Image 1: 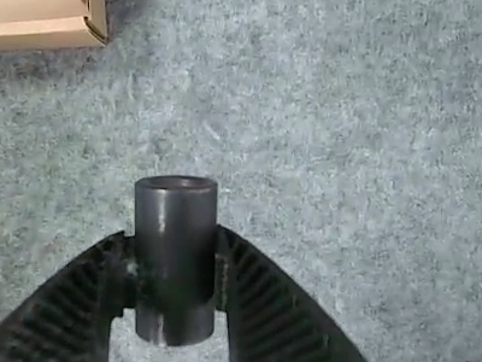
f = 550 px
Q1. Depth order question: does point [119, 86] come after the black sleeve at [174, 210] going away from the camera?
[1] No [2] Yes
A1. [2]

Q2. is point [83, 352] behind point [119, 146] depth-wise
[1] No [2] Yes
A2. [1]

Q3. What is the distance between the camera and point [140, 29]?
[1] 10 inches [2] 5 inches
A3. [1]

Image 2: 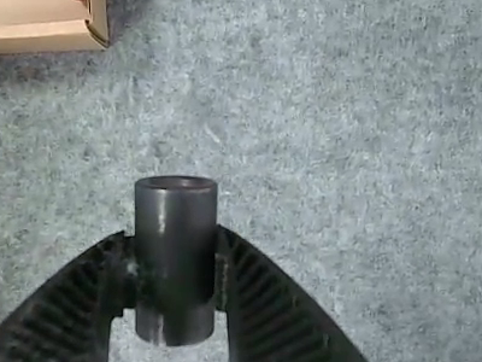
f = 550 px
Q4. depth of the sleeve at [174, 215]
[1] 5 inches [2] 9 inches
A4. [1]

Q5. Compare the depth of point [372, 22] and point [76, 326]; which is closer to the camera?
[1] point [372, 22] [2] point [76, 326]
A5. [2]

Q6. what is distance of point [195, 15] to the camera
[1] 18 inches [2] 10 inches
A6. [2]

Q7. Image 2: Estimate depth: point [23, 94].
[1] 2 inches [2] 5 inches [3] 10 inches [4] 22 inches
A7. [3]

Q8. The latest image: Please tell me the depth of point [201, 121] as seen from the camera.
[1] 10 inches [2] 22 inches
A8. [1]

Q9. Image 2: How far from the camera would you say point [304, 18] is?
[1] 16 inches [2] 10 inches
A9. [2]

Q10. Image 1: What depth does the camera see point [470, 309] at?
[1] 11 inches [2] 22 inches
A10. [1]

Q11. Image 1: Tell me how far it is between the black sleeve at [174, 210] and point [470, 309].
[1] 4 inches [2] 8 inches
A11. [2]

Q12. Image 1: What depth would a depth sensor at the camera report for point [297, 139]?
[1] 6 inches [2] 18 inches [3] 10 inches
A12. [3]

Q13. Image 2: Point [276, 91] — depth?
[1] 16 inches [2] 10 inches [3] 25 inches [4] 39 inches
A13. [2]

